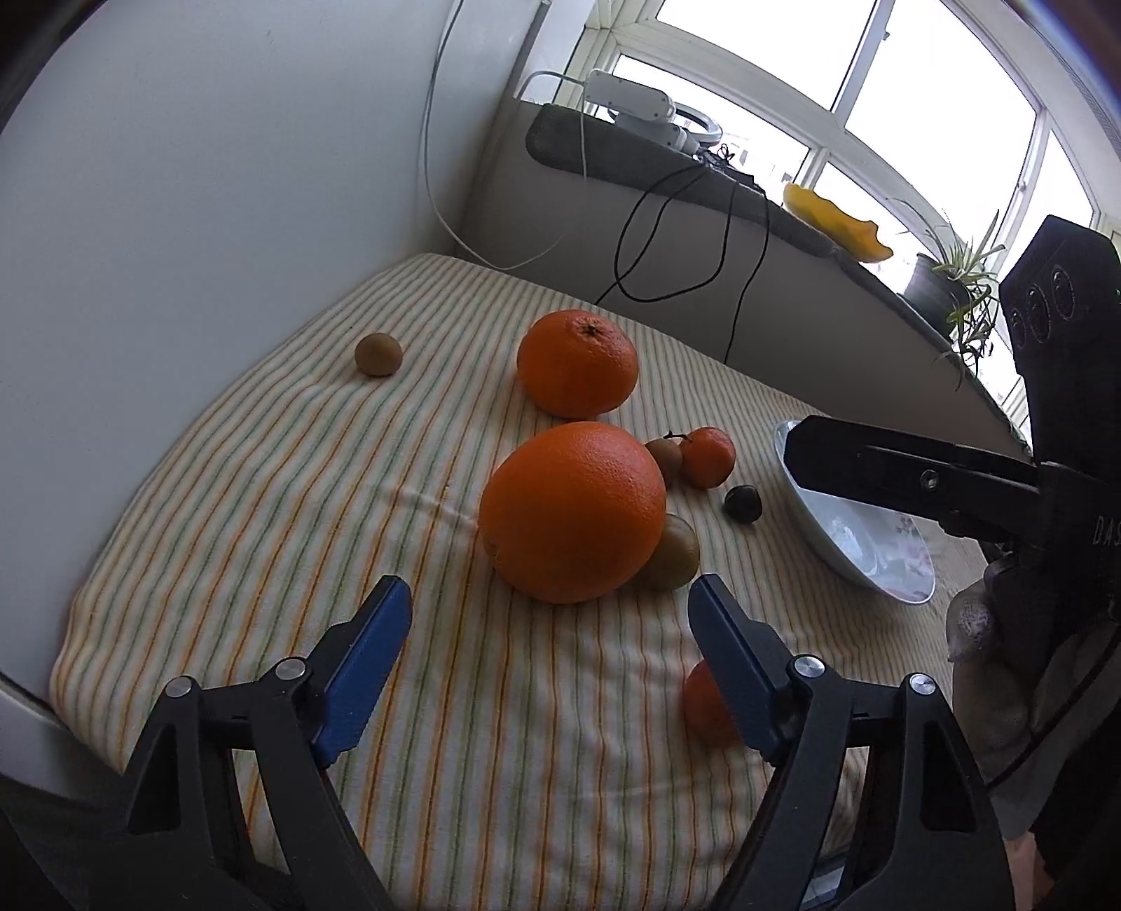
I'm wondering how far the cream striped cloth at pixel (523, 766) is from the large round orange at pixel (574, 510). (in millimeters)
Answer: Approx. 86 millimeters
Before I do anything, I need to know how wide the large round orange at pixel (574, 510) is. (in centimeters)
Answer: Approx. 7.0 centimeters
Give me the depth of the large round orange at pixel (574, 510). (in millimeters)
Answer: Approx. 134 millimeters
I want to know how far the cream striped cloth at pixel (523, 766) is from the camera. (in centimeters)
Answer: Approx. 11.3 centimeters
